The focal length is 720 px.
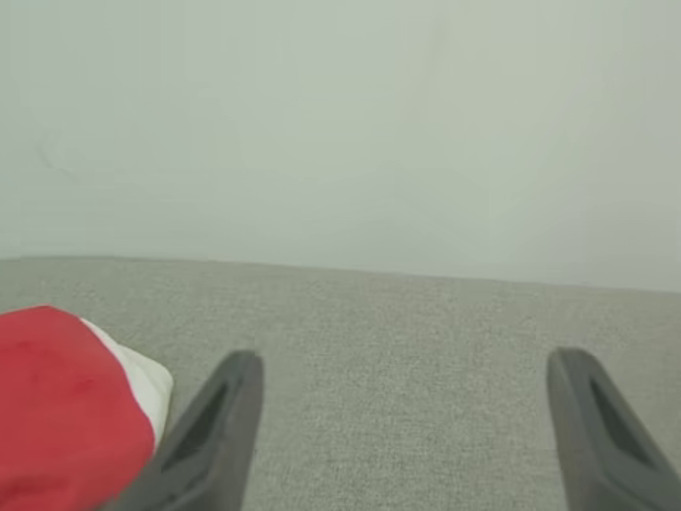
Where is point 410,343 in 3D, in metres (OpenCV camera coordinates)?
(0.037, 0.047, 0.368)

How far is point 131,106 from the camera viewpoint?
24.21 inches

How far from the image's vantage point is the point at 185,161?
0.627m

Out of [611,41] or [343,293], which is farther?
[611,41]

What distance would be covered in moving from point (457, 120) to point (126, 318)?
0.318 meters

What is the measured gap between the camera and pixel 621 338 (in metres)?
0.378

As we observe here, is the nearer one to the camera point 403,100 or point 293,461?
point 293,461

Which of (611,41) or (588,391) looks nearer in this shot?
(588,391)

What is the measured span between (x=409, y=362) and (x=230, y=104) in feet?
1.099

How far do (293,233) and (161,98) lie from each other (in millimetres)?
153

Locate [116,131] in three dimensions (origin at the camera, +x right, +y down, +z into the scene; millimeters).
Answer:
(-186, -102, 623)

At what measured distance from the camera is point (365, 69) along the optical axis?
0.586 metres

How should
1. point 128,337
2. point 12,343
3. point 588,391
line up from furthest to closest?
point 128,337, point 12,343, point 588,391

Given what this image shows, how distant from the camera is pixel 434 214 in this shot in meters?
0.621

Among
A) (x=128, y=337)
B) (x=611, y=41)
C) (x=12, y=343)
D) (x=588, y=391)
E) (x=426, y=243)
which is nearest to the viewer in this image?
(x=588, y=391)

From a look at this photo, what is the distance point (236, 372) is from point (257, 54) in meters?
0.523

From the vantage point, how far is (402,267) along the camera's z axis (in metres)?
0.639

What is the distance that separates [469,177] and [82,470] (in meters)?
0.442

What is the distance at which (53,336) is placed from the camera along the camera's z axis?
0.287 m

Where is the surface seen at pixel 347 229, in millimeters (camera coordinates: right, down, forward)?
(7, -22, 633)

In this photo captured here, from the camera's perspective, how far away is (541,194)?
0.604m

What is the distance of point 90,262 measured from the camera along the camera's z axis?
20.09 inches

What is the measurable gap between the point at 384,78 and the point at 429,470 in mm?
388
